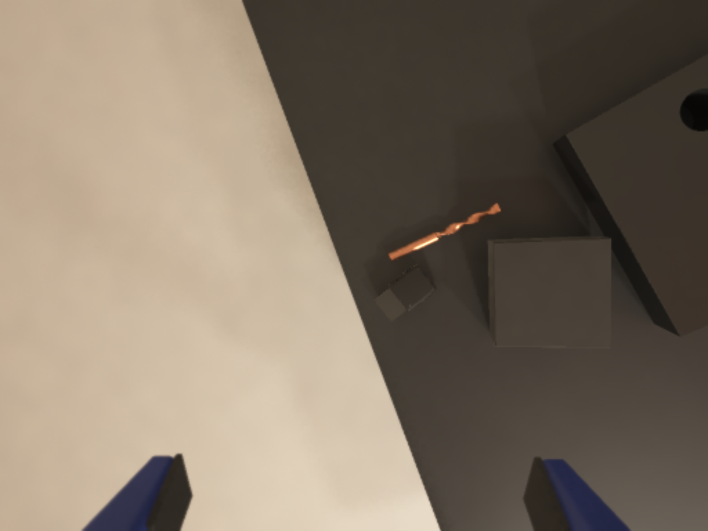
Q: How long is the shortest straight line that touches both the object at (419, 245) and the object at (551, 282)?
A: 0.015 meters
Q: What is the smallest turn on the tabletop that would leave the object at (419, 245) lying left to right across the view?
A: 26°
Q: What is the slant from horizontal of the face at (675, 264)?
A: 0°
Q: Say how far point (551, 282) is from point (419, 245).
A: 0.093 meters
